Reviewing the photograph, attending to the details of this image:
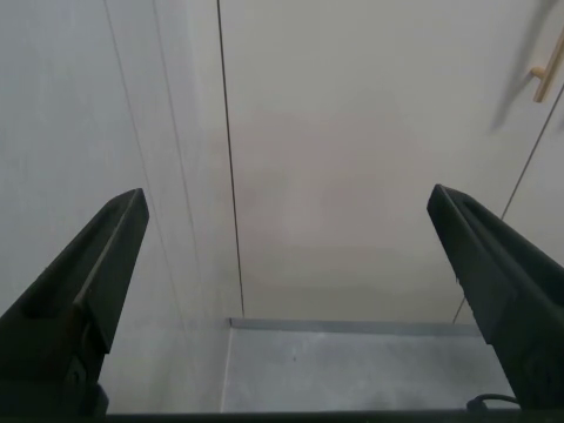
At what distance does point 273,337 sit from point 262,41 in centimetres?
57.1

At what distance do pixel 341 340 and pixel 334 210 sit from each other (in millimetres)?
329

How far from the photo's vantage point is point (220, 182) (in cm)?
59.2

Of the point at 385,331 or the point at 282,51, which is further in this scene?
the point at 385,331

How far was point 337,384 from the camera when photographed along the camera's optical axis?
73.9 cm

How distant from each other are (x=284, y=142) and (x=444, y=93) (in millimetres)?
217

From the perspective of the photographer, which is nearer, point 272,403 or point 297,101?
point 297,101

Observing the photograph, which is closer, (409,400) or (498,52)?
(498,52)

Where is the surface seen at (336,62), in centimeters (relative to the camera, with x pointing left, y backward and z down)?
(-6.8, -48.6, -18.6)

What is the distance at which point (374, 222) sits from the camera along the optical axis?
2.070ft

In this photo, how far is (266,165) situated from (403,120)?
199 mm

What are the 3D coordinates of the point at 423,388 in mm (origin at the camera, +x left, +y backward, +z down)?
(-274, -747, 344)

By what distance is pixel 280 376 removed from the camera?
742 mm

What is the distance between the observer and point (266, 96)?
513 millimetres

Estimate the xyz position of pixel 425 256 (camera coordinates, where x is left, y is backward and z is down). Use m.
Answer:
(-0.253, -0.687, 0.081)

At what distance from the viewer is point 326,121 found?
1.744 ft

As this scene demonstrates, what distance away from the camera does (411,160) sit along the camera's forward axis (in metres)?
0.563

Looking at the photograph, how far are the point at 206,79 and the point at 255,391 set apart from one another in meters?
0.562

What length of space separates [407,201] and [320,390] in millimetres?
399

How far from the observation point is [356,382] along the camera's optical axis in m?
0.745

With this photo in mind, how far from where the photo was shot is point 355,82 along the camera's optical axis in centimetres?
50.0
